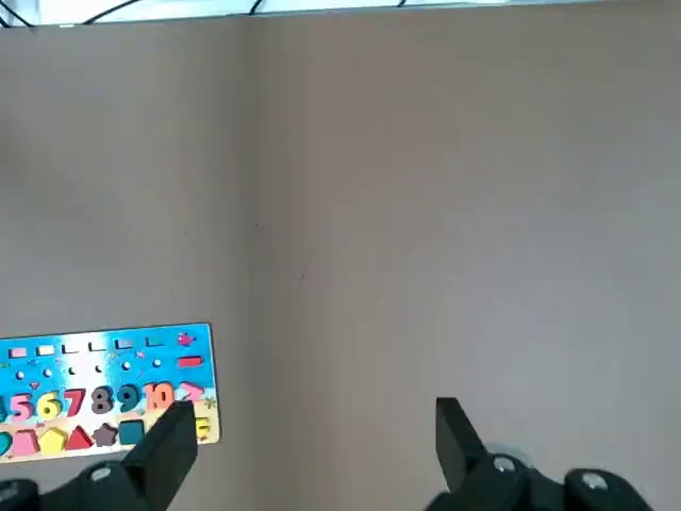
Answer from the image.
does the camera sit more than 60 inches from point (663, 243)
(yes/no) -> no
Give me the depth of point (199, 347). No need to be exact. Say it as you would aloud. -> twenty-four inches
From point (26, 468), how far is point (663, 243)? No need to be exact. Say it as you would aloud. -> forty inches
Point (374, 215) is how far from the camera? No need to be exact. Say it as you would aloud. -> twenty-four inches
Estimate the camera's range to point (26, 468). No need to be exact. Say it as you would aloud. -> twenty-four inches
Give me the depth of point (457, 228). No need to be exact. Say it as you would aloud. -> twenty-four inches
